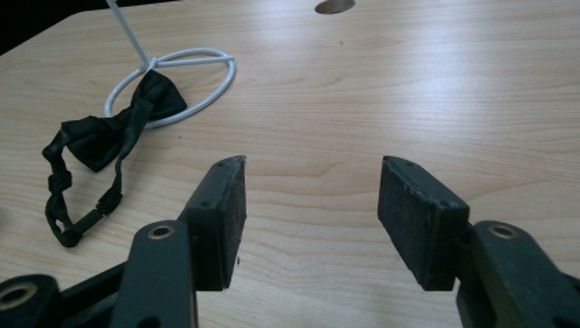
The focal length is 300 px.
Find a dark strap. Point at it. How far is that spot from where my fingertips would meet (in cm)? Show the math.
Where the fingertips would meet: pixel (312, 181), depth ≈ 11.2 cm
Dark strap: pixel (99, 140), depth ≈ 23.1 cm
Ahead = object depth − fingertip depth = 23.1 − 11.2 = 11.9 cm
Right of the fingertips ≈ -15.8 cm
Down from the fingertips ≈ -2.5 cm
Straight-line distance = √(ahead² + right² + down²) = √(11.9² + (-15.8)² + (-2.5)²) = 19.9 cm
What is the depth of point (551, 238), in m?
0.138
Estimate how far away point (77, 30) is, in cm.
50.9
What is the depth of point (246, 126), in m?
0.235
